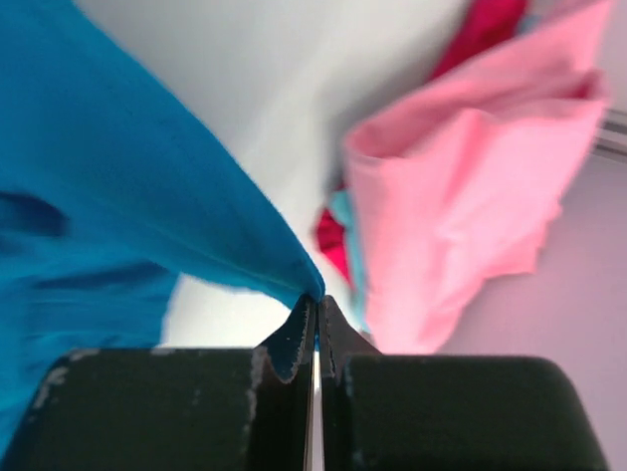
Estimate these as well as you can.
<question>Roughly how far is the spot at (x=168, y=283) from the spot at (x=21, y=307) in the actual scene? A rough figure will do.</question>
<answer>7 centimetres.</answer>
<question>Give the depth of the spot at (x=331, y=123) relative to the camera. A rough figure will do.</question>
<answer>25 centimetres.</answer>
<question>What's the z-distance of the spot at (x=363, y=166) from the camera? A rough figure will do.</question>
<answer>21 centimetres.</answer>
<question>How far is the spot at (x=600, y=105) from me, looking through this camera? A rough figure will do.</question>
<answer>21 centimetres.</answer>
<question>Report the point-to-point distance between the spot at (x=255, y=142) and the spot at (x=331, y=123). A rough figure will do.</question>
<answer>6 centimetres.</answer>
